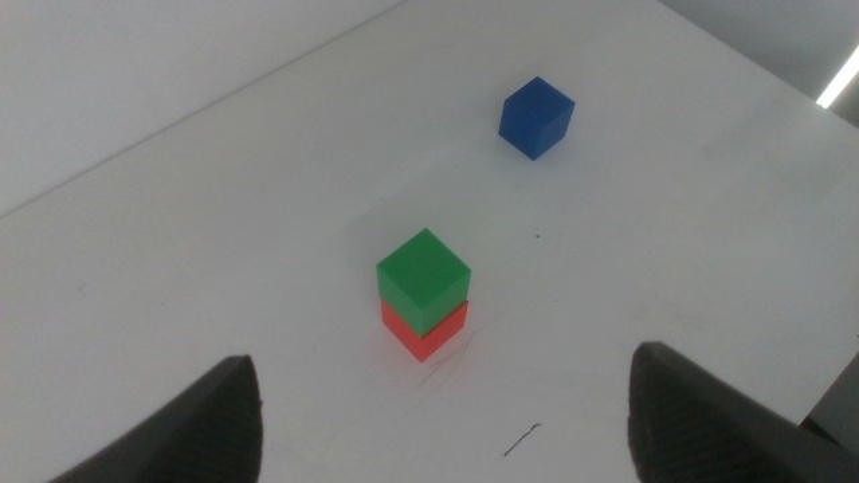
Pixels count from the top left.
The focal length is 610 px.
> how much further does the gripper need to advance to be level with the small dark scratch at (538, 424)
30.0 cm
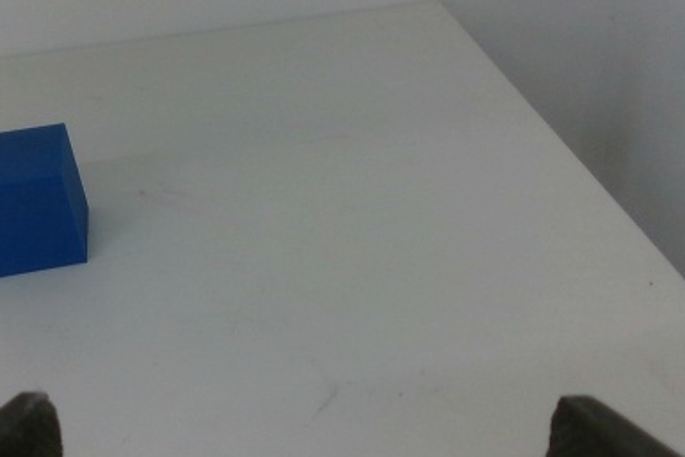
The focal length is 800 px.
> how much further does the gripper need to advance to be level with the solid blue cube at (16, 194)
24.2 cm
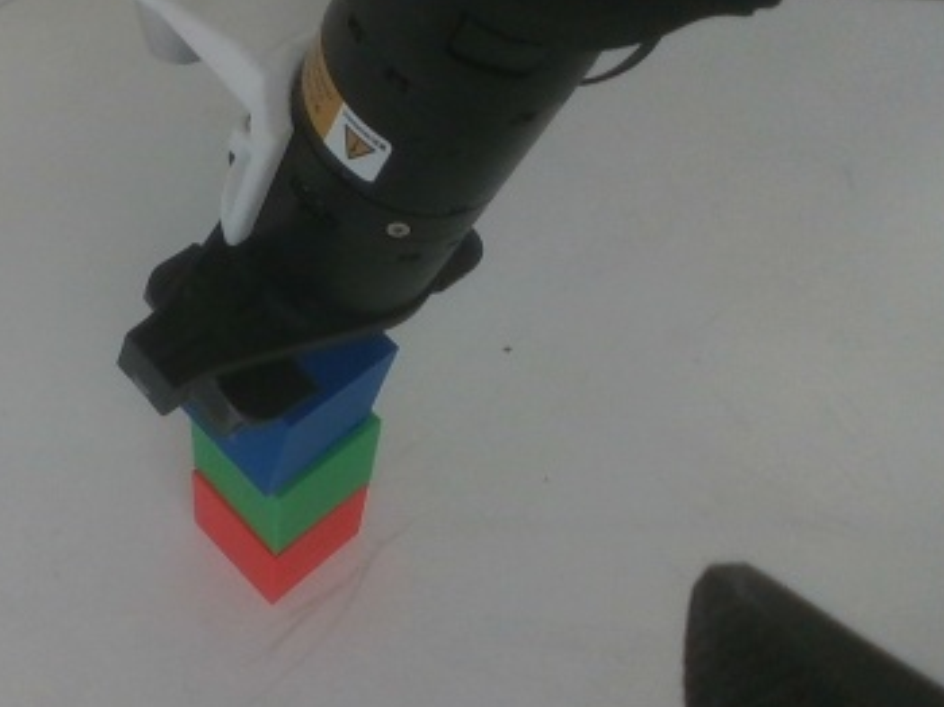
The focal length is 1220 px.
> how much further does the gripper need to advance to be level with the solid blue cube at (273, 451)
26.5 cm
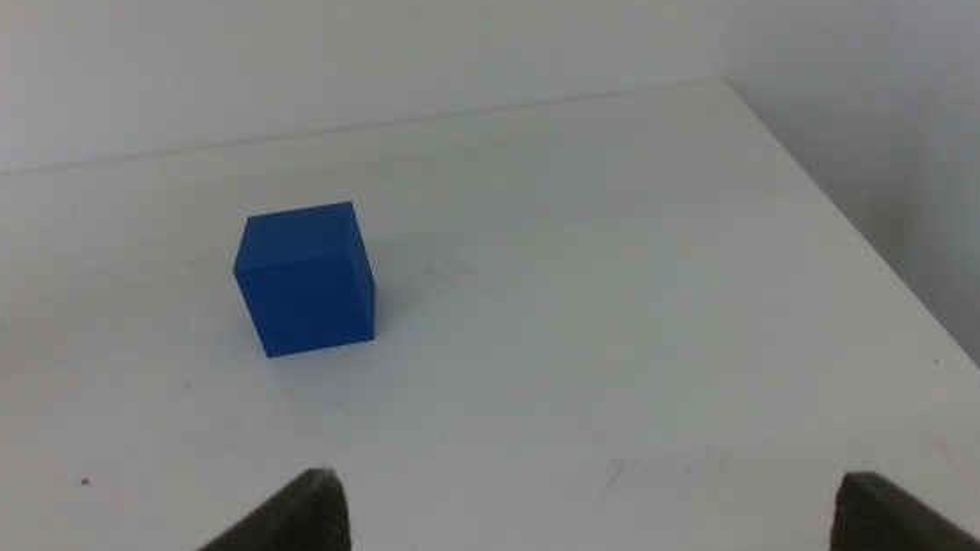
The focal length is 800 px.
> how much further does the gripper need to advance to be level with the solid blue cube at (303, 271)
24.2 cm
